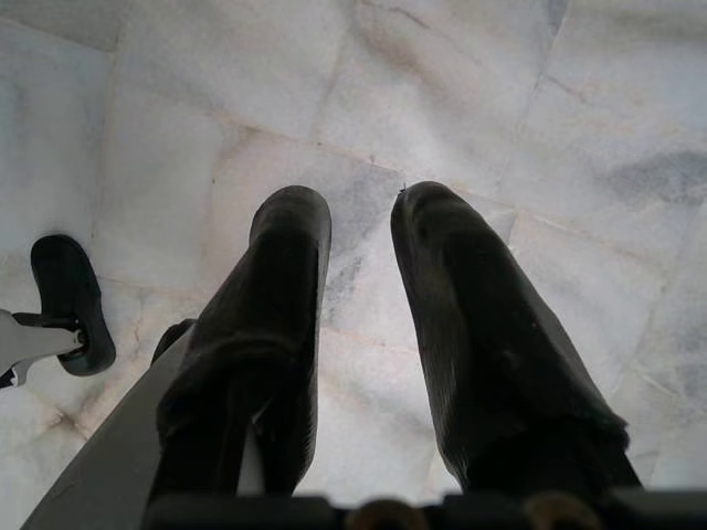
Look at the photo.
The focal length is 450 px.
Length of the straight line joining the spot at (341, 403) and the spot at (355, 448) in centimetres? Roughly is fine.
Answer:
8cm
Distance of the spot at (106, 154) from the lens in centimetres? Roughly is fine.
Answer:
60cm
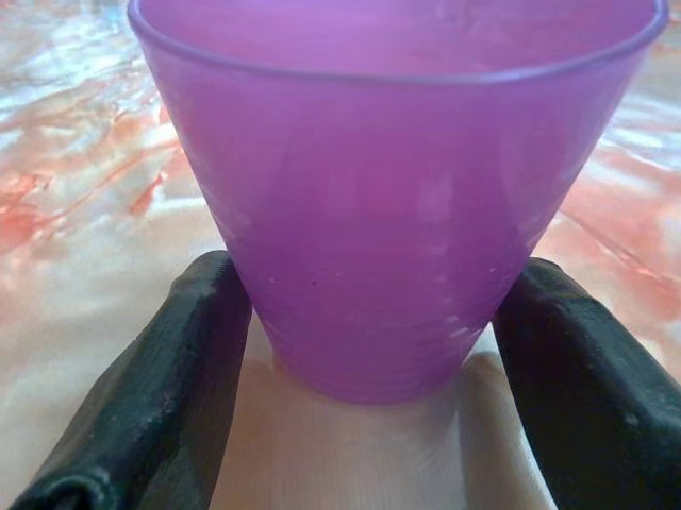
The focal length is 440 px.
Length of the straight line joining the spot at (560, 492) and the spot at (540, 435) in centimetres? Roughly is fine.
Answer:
1cm
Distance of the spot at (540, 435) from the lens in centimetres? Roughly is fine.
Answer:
7cm
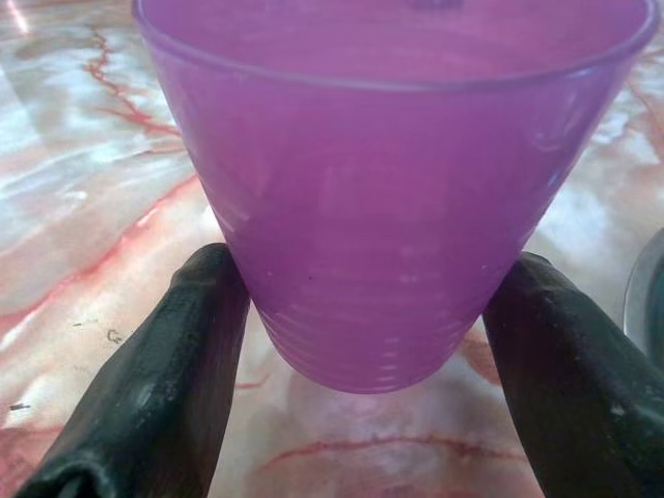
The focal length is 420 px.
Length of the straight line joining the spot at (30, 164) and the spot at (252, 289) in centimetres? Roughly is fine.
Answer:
23cm
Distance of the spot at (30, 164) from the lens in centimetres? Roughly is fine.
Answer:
24cm
